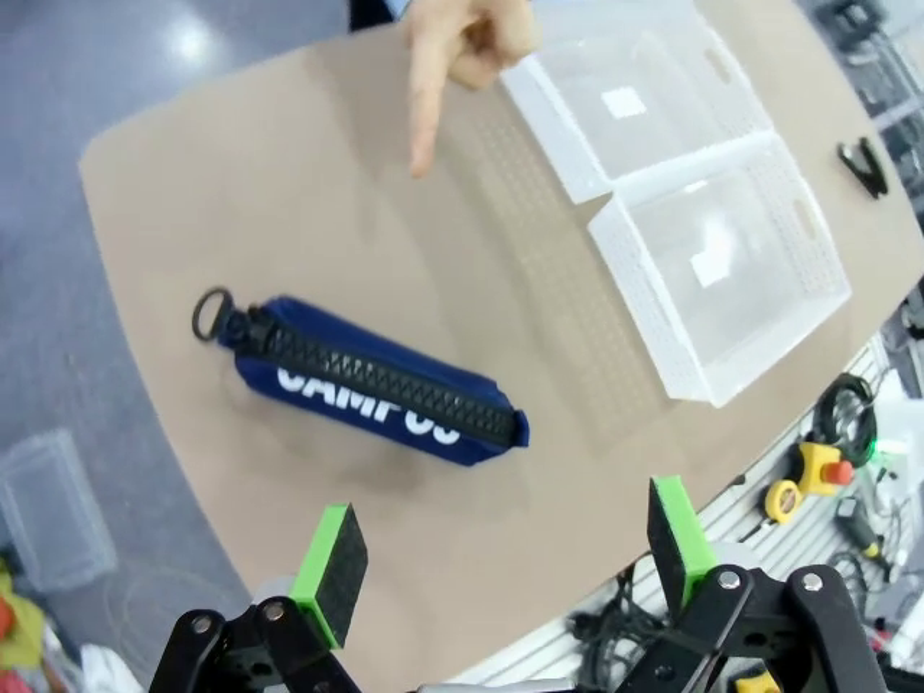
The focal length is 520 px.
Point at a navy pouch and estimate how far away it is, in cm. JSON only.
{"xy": [303, 357], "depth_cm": 31.6}
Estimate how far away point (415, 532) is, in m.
0.42
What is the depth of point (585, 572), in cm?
45.4
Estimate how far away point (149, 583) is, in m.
1.09
